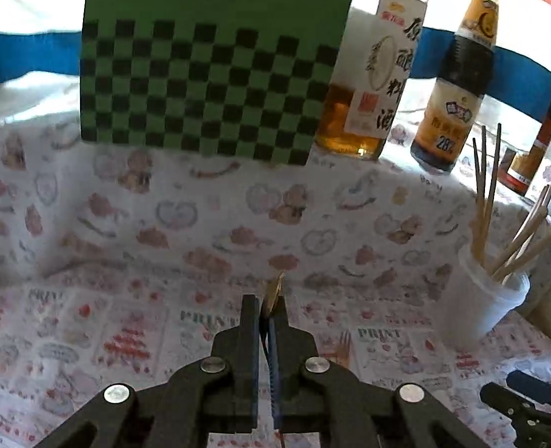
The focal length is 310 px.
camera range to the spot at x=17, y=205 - 22.7 cm
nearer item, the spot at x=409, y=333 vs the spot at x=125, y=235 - the spot at x=125, y=235
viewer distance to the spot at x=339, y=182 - 26.3 cm
